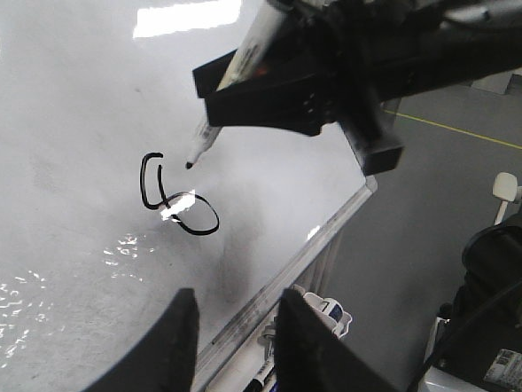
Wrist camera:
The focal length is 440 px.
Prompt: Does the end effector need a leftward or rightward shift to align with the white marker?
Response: right

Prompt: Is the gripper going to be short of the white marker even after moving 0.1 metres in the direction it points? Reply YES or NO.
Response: YES

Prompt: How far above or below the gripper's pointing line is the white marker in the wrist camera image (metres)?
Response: up 0.081

